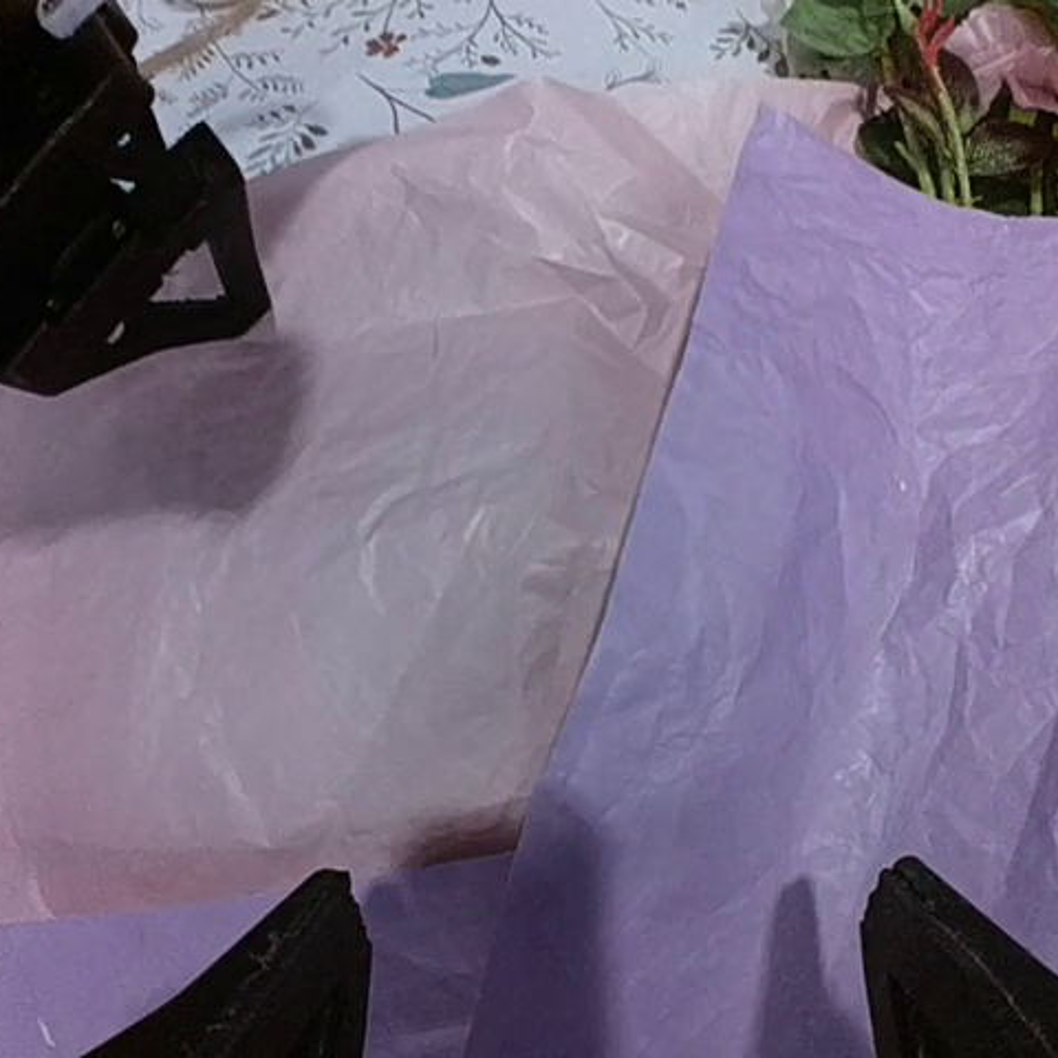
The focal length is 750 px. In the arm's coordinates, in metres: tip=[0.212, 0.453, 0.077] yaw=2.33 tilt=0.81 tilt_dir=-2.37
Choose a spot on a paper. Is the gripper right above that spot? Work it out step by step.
Paper: at (962, 589)
Spot straight below the gripper: (618, 871)
Offset right in the image ≈ 0.069 m
Offset up in the image ≈ 0.051 m
Image right, in the arm's axes = (cos(yaw), sin(yaw)) = (cos(2.33), sin(2.33)) = (-0.688, 0.725)
Image up, in the arm's axes = (-sin(yaw), cos(yaw)) = (-0.725, -0.688)
Move = offset right · image right + offset up · image up = 0.069 · (-0.688, 0.725) + 0.051 · (-0.725, -0.688) = (-0.084, 0.015) m
New position = tip + move = (0.212, 0.453) + (-0.084, 0.015) = (0.128, 0.468) m
Length of the move = √((-0.084)² + 0.015²) = 0.085 m
Lined up (within 0.02 m)? 0.085 ≥ 0.02, so no
